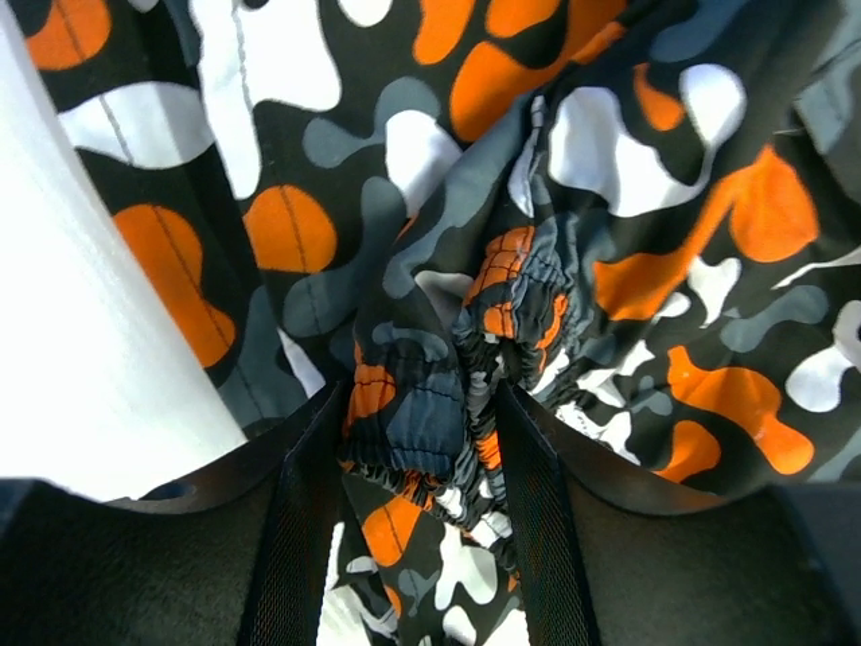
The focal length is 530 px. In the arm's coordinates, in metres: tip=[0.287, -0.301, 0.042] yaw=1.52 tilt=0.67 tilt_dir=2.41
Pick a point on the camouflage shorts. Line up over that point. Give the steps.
Camouflage shorts: at (646, 242)
Where the gripper would land: (419, 390)
Gap right in the picture ~ 0.057 m
Gap up in the picture ~ 0.041 m
Picture right, in the arm's axes = (cos(yaw), sin(yaw)) = (cos(1.52), sin(1.52)) = (0.051, 0.999)
Picture up, in the arm's axes = (-sin(yaw), cos(yaw)) = (-0.999, 0.051)
Move = gap right * picture right + gap up * picture up = 0.057 * (0.051, 0.999) + 0.041 * (-0.999, 0.051) = (-0.038, 0.059) m
New position = tip + move = (0.287, -0.301) + (-0.038, 0.059) = (0.249, -0.242) m
Length of the move = sqrt((-0.038)**2 + 0.059**2) = 0.070 m
Already lined up (within 0.02 m)? 0.070 >= 0.02, so no
